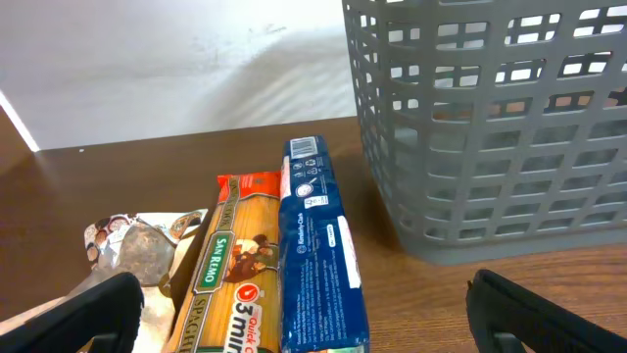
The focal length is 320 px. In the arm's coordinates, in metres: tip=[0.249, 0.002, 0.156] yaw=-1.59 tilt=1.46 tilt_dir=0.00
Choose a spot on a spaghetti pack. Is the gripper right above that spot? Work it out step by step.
Spaghetti pack: pixel (230, 275)
Going straight down, the gripper lands: below the image
Error right in the image ~ -0.088 m
Error up in the image ~ 0.129 m
Image right, in the arm's axes = (cos(yaw), sin(yaw)) = (cos(-1.59), sin(-1.59)) = (-0.019, -1.000)
Image up, in the arm's axes = (-sin(yaw), cos(yaw)) = (1.000, -0.019)
Move = error right * image right + error up * image up = -0.088 * (-0.019, -1.000) + 0.129 * (1.000, -0.019) = (0.131, 0.086) m
Goal = tip + move = (0.249, 0.002) + (0.131, 0.086) = (0.380, 0.088) m
Length of the move = sqrt(0.131**2 + 0.086**2) = 0.157 m
Lined up (within 0.02 m)? 0.157 >= 0.02, so no
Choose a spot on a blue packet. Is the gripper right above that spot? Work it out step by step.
Blue packet: pixel (318, 256)
Going straight down, the gripper lands: below the image
Error right in the image ~ -0.006 m
Error up in the image ~ 0.103 m
Image right, in the arm's axes = (cos(yaw), sin(yaw)) = (cos(-1.59), sin(-1.59)) = (-0.019, -1.000)
Image up, in the arm's axes = (-sin(yaw), cos(yaw)) = (1.000, -0.019)
Move = error right * image right + error up * image up = -0.006 * (-0.019, -1.000) + 0.103 * (1.000, -0.019) = (0.103, 0.004) m
Goal = tip + move = (0.249, 0.002) + (0.103, 0.004) = (0.352, 0.006) m
Length of the move = sqrt(0.103**2 + 0.004**2) = 0.103 m
Lined up (within 0.02 m)? 0.103 >= 0.02, so no
